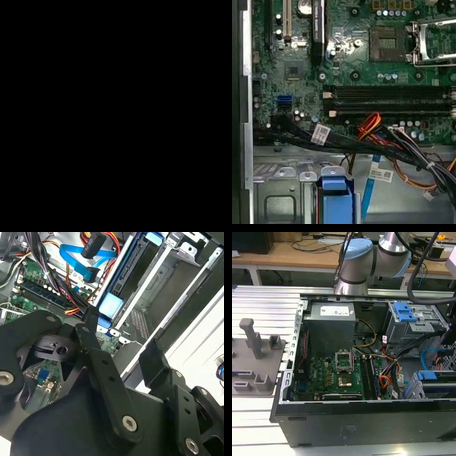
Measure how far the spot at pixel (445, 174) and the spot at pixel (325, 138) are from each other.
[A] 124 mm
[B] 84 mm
[A]
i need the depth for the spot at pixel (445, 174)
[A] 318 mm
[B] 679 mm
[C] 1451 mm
[A]
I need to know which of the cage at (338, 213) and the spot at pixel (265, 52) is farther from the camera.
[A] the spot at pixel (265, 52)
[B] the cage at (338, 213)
[A]
